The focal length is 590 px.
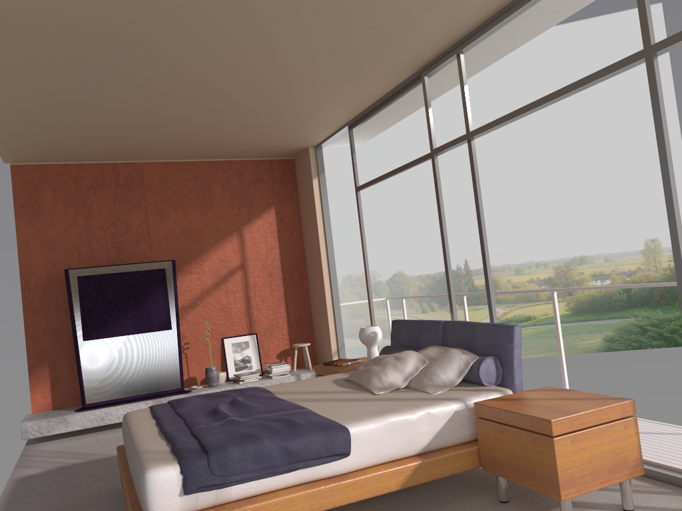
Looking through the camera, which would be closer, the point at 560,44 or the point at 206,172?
the point at 206,172

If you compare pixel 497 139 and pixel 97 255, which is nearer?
pixel 97 255

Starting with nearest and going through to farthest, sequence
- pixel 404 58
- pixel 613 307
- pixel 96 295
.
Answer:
pixel 404 58 → pixel 96 295 → pixel 613 307

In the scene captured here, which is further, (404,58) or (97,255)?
(97,255)

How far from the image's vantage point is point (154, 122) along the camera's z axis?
233 inches

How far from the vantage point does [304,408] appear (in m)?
3.69

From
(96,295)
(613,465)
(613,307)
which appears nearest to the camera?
(613,465)

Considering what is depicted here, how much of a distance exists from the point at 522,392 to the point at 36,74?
4.12m

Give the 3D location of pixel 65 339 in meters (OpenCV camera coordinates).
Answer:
(-3.22, 0.98, 6.90)

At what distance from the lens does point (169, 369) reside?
22.5 feet

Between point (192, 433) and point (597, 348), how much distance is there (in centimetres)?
2185

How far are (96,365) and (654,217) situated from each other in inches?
830

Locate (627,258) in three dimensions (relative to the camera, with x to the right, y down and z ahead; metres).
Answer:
(10.71, 0.11, 22.07)

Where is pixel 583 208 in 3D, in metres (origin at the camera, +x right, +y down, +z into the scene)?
(9.26, -1.79, 22.53)

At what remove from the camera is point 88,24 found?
3773mm

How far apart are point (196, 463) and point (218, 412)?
78 centimetres

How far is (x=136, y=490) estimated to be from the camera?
9.85ft

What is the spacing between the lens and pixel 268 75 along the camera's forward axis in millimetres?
5006

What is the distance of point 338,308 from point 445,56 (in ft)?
12.1

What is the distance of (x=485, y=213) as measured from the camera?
2355 cm

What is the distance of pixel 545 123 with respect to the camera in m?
23.0

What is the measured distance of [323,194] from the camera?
7686 millimetres

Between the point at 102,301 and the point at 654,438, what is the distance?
5588 mm
